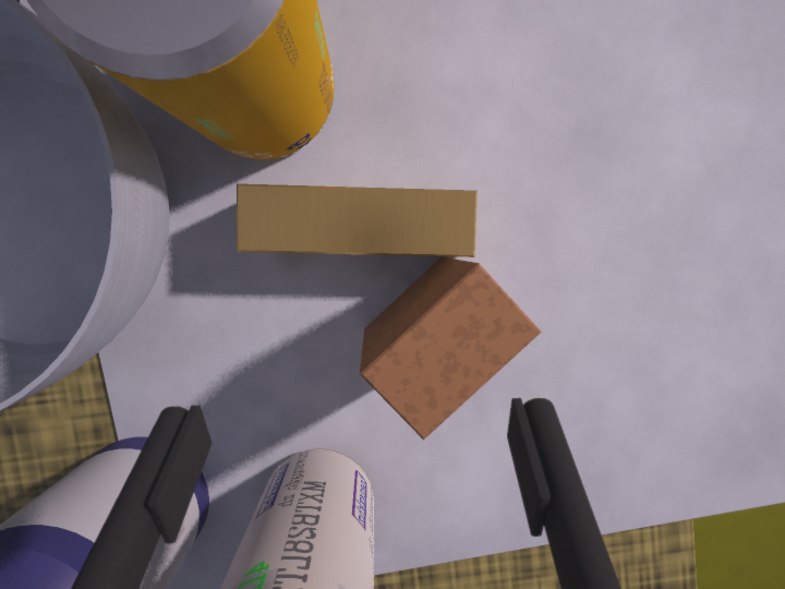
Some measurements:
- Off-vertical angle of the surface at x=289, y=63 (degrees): 0
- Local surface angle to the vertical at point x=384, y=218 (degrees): 90
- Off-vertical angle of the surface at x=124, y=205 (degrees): 1
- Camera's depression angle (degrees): 84
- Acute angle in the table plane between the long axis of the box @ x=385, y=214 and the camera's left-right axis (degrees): 1
